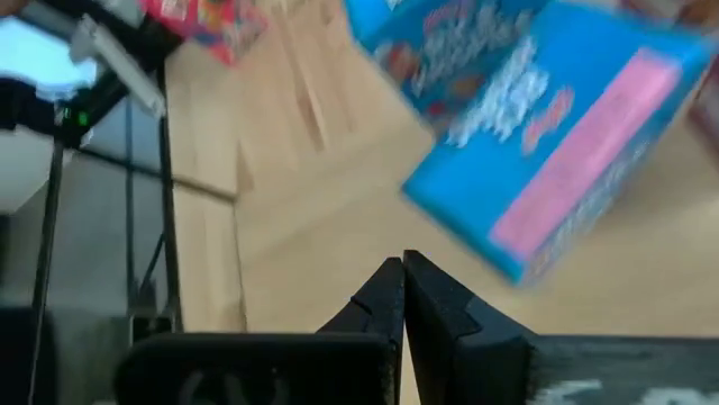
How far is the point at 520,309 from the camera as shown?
0.640 ft

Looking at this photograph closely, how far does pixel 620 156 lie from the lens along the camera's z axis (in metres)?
0.090

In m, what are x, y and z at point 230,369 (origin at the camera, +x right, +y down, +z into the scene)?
(-0.014, 0.017, 0.037)

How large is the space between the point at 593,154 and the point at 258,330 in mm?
261

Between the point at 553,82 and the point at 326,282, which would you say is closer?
the point at 553,82

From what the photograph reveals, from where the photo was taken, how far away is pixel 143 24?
1.780 feet

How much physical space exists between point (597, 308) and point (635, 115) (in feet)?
0.425

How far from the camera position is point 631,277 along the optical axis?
17.5 centimetres

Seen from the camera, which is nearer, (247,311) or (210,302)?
(247,311)

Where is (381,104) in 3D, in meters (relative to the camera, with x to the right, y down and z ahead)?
(0.014, -0.091, 0.334)

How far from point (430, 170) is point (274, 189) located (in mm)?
228

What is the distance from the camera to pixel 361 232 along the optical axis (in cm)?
25.7

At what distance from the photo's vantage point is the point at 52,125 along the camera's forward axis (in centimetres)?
62.5

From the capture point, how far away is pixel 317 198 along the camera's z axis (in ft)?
0.933

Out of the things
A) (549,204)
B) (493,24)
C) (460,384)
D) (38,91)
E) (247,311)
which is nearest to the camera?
(460,384)

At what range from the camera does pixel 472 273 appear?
0.697ft

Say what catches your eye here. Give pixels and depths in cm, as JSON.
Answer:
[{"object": "blue box", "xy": [539, 146], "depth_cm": 9.0}]

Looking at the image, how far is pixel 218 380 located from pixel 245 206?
0.299 metres
